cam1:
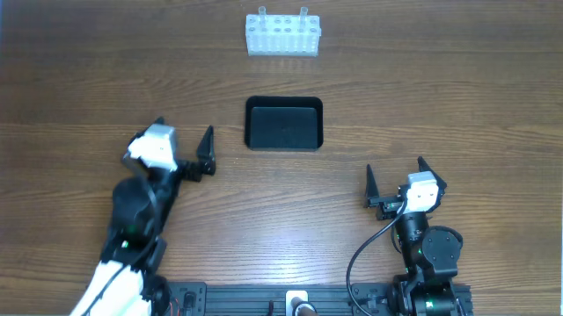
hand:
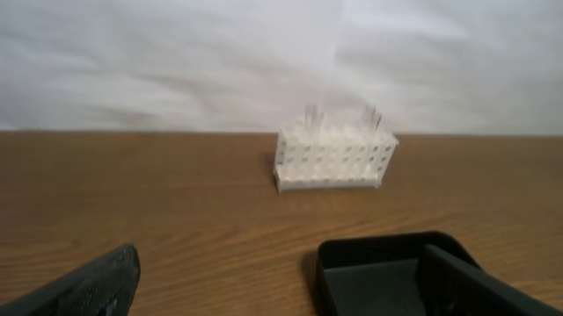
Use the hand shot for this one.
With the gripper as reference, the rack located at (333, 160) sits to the right.
